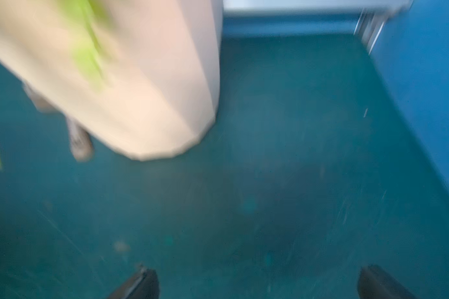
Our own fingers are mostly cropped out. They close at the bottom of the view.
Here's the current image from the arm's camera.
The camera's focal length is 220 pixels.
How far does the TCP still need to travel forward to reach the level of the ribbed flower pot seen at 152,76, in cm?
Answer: approximately 10.8 cm
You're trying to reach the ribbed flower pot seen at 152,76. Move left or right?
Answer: left
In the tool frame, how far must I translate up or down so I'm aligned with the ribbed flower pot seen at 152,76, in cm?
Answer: 7.1 cm up
